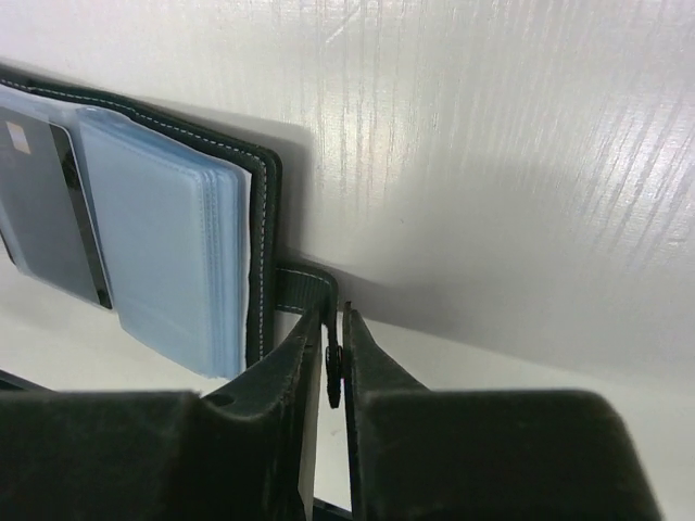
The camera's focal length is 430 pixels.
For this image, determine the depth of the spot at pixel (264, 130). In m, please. I'd say 0.130 m.
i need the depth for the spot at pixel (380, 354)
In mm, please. That's 101 mm.
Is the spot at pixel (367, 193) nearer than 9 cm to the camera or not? no
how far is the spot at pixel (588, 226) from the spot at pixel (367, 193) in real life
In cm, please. About 6.1 cm.
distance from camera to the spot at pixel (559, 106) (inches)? It's about 3.9 in away.
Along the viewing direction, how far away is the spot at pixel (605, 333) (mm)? Close to 124 mm.
